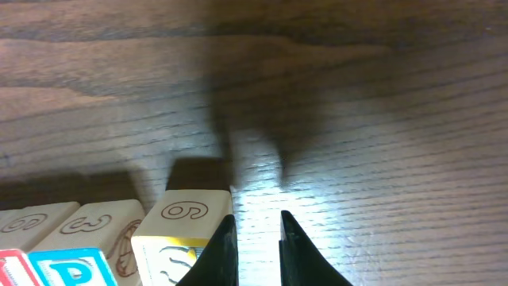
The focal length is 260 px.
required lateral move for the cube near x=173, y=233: Left
